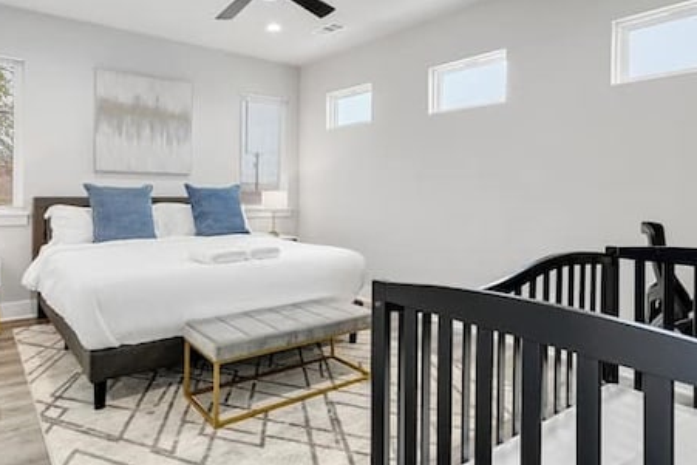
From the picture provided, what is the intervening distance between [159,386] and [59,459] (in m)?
0.78

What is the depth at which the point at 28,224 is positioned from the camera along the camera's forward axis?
3.94 m

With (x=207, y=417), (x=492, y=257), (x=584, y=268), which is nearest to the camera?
(x=584, y=268)

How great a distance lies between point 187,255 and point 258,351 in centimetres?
104

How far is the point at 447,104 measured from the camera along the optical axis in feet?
14.0

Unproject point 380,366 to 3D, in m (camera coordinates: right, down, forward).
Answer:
(0.07, 0.29, 1.07)

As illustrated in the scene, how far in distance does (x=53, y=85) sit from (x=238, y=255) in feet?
8.69

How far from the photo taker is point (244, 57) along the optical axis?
524 centimetres

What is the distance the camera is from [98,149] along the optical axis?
14.0 feet

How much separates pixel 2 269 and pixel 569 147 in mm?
4689

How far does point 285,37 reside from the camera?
4.62 m

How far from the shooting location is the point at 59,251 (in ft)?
10.7

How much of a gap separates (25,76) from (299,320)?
3.39 metres

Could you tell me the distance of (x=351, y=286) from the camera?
3531 mm

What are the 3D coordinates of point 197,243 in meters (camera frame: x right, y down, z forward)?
(-1.24, 0.08, 3.71)

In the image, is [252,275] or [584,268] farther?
[252,275]

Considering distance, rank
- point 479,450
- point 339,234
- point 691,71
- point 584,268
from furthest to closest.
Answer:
point 339,234 > point 691,71 > point 584,268 > point 479,450

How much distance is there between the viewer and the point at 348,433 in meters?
2.38

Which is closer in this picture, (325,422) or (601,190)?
(325,422)

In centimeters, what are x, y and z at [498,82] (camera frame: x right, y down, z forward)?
(121, -123, 391)

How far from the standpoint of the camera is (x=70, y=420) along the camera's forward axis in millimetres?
2300

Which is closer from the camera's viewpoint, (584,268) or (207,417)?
(584,268)

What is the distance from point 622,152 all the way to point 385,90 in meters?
2.23
